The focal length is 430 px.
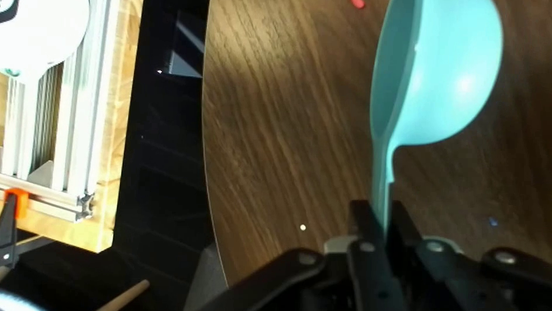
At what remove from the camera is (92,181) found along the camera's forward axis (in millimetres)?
583

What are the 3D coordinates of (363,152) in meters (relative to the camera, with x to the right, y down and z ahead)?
(0.050, -0.002, 0.243)

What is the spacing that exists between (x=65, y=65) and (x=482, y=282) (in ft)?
1.84

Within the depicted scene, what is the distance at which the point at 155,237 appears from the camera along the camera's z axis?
1445 mm

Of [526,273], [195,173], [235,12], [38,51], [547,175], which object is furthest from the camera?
[195,173]

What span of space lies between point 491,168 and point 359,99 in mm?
82

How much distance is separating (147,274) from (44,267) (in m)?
0.40

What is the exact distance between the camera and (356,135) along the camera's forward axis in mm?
243

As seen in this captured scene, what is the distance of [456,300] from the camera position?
3.67 inches

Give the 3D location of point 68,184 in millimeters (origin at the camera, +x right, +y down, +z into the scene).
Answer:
(-265, 38, 566)

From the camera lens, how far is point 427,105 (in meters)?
0.14

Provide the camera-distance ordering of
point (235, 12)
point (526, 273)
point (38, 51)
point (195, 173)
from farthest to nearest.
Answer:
point (195, 173) > point (38, 51) > point (235, 12) > point (526, 273)

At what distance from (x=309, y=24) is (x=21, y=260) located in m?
1.71

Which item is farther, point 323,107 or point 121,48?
point 121,48

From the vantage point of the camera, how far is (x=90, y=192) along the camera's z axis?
1.919ft

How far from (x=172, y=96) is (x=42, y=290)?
0.88 m

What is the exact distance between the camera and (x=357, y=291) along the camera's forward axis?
97 mm

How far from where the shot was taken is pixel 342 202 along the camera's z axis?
0.820 feet

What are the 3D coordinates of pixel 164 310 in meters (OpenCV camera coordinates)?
(-0.384, 0.535, 1.481)

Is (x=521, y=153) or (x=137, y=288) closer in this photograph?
(x=521, y=153)

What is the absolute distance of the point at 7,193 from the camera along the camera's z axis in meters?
0.58

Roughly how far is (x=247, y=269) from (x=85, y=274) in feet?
4.80
